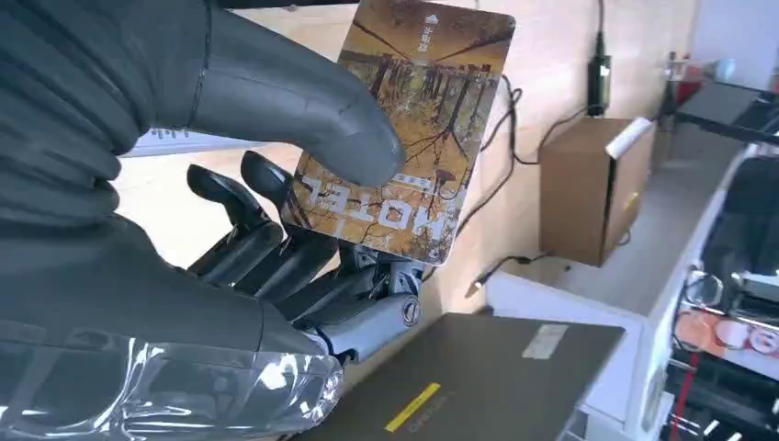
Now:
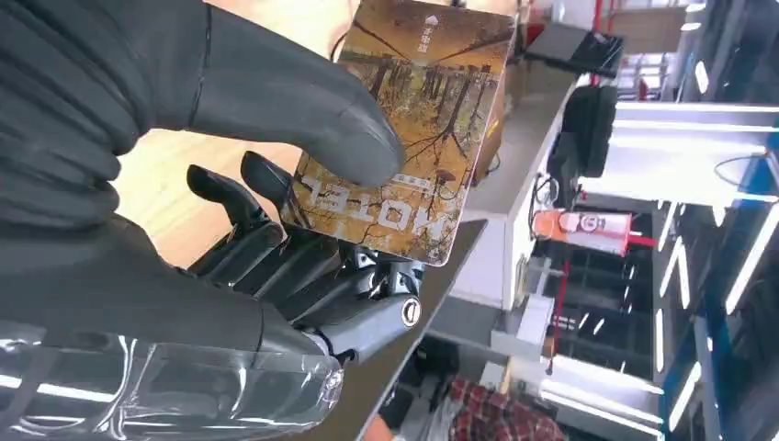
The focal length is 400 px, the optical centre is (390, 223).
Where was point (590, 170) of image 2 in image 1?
[761, 265]
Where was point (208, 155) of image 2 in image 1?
hidden
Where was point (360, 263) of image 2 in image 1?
moved
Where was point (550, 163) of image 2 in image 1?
[707, 251]
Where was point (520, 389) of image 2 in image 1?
out of view
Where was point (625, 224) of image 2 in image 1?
out of view
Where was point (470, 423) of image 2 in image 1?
out of view
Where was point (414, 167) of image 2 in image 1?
moved
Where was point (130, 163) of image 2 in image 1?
[210, 215]
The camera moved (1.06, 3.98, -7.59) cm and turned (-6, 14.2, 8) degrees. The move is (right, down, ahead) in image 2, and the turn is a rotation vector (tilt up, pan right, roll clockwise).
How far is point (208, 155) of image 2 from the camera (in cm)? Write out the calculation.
Same point in image 1: hidden, so can't triangulate
Estimated depth: about 41.2 cm
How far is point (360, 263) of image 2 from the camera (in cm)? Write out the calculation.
Same point in image 1: it moved, so can't triangulate
Estimated depth: about 13.1 cm
